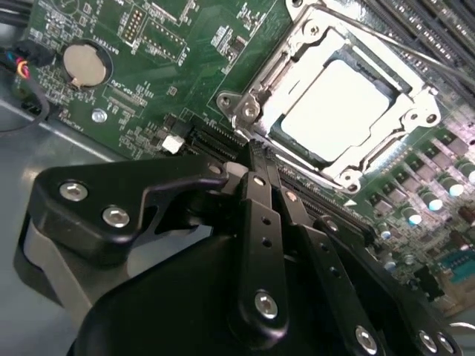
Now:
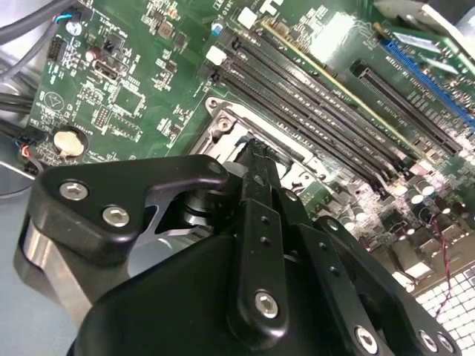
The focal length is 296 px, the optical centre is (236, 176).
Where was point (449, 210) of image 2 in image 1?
out of view
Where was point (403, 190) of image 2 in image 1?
out of view
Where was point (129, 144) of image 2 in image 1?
[169, 69]
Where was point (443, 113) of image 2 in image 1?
out of view
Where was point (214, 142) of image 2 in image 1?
[293, 60]
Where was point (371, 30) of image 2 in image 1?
out of view
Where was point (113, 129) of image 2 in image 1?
[148, 44]
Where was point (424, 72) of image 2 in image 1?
out of view
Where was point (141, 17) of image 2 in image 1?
out of view
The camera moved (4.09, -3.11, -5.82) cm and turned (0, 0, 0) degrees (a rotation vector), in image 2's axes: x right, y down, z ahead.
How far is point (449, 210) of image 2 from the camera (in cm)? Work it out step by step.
Same point in image 1: out of view, so can't triangulate
Depth by eye ≈ 21.3 cm
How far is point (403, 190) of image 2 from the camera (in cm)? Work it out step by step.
Same point in image 1: out of view, so can't triangulate
Depth by eye ≈ 19.6 cm
